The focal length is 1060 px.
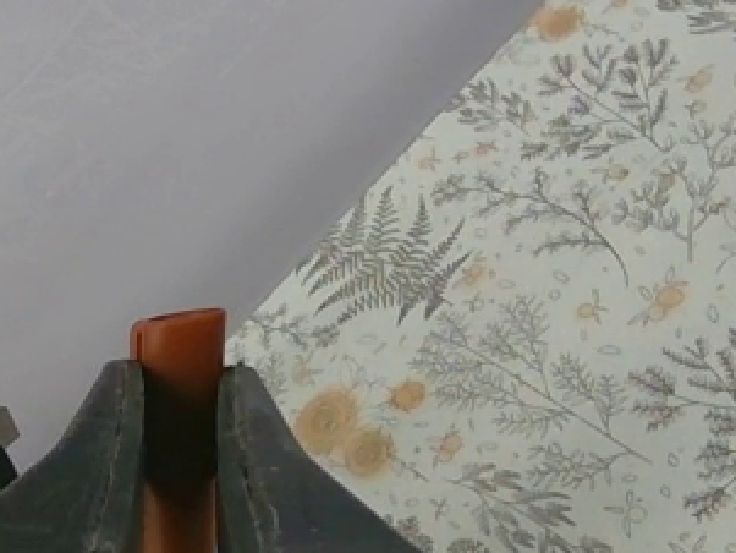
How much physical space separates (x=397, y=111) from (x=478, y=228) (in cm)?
15.6

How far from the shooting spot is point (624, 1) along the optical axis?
69.3 centimetres

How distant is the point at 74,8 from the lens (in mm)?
617

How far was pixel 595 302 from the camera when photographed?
57.8cm

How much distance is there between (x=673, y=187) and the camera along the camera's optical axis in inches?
23.35

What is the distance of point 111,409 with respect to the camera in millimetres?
118

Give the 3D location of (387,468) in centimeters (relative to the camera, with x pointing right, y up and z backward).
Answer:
(0.8, -10.4, -58.7)

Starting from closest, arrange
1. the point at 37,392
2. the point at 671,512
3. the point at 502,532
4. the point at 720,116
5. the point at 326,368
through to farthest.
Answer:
the point at 671,512, the point at 502,532, the point at 720,116, the point at 326,368, the point at 37,392

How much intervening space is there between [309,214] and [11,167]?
223 mm

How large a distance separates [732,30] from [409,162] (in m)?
0.205

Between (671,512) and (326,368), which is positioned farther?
(326,368)

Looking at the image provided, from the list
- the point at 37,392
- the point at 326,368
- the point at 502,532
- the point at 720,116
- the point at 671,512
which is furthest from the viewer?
the point at 37,392

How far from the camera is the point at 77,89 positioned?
25.11 inches

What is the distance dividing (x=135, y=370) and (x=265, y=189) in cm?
61.4

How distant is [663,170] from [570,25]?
151 mm

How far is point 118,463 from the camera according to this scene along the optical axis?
102 millimetres

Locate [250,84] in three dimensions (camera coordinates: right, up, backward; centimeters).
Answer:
(-8.0, 12.8, -70.1)

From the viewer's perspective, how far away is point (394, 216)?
696 mm

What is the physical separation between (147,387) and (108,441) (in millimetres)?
29

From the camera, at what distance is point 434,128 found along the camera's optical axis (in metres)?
0.724

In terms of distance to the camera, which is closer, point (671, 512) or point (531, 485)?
point (671, 512)

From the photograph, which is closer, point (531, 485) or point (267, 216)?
point (531, 485)

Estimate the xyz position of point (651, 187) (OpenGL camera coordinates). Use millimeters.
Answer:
(148, 48, -601)
